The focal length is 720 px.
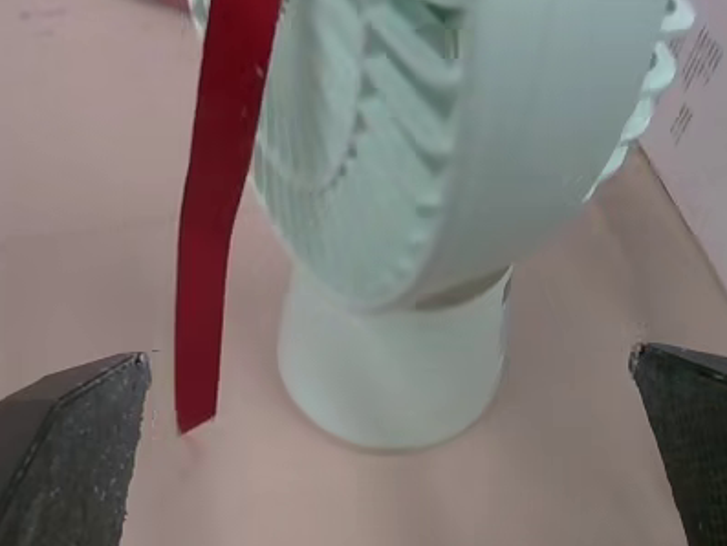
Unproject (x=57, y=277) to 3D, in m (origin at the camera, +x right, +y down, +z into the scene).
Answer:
(-0.116, 0.002, 0.272)

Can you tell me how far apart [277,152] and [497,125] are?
7.1cm

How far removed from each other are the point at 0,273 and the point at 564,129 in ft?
0.80

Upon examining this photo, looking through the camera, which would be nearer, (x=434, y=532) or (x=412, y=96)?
(x=412, y=96)

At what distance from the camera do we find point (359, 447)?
0.765ft

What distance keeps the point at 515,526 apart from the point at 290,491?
0.232ft

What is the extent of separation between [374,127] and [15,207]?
0.23m

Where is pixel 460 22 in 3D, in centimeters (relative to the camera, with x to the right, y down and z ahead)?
(1.1, -2.9, 8.7)

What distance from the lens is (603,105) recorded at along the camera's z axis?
0.09 meters

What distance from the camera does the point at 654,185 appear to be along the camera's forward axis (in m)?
0.33

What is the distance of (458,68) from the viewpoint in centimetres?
8.9

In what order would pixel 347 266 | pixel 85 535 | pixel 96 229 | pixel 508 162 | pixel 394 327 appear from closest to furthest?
pixel 85 535, pixel 508 162, pixel 347 266, pixel 394 327, pixel 96 229

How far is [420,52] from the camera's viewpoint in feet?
0.31

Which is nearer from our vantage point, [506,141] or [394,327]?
[506,141]

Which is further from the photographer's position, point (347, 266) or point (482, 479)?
point (482, 479)

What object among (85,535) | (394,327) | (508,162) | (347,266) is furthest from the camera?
(394,327)

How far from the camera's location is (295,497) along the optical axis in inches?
8.65

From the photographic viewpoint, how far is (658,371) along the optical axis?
0.10 meters

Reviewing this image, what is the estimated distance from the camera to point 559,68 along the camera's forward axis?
0.09 meters

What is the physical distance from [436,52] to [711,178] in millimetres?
250

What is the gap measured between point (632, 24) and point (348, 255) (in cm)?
6.7

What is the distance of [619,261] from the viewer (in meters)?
0.30

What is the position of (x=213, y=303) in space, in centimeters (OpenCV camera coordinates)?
(-2.6, 0.5, 12.6)
